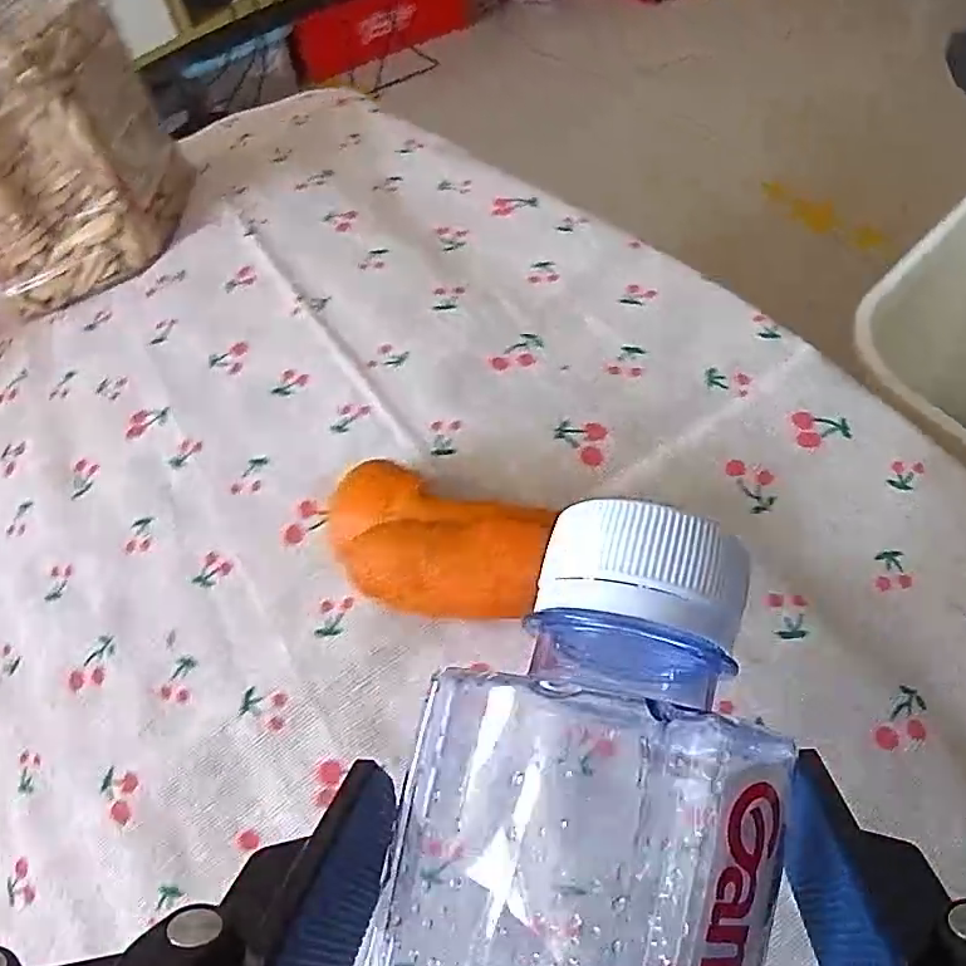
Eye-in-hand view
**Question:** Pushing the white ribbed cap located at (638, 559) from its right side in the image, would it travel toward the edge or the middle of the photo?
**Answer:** the middle

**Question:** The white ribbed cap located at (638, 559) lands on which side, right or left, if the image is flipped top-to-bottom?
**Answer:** right

